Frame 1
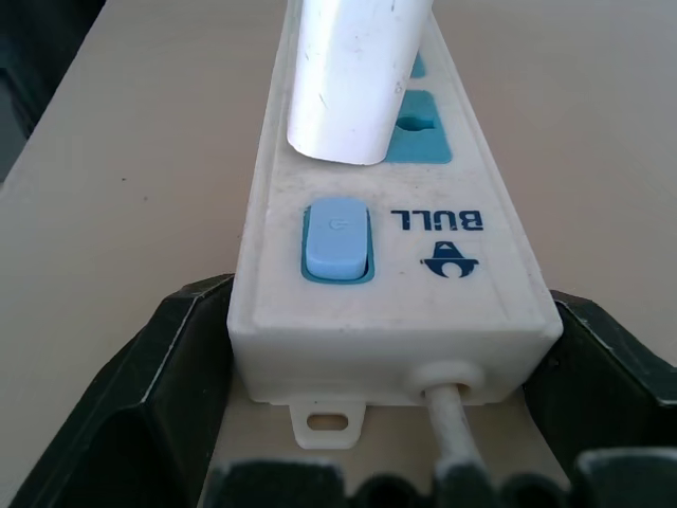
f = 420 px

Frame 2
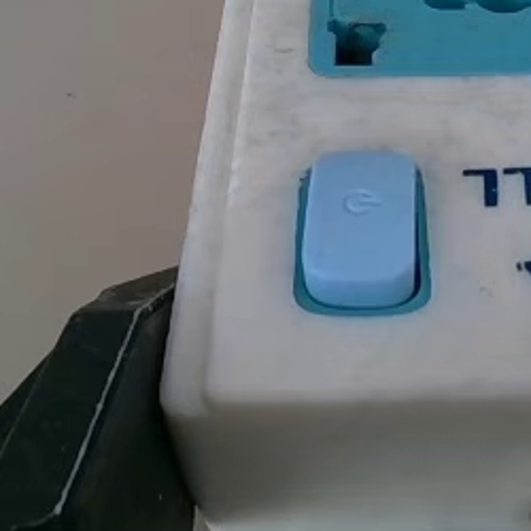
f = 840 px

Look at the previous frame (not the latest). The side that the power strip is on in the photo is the right.
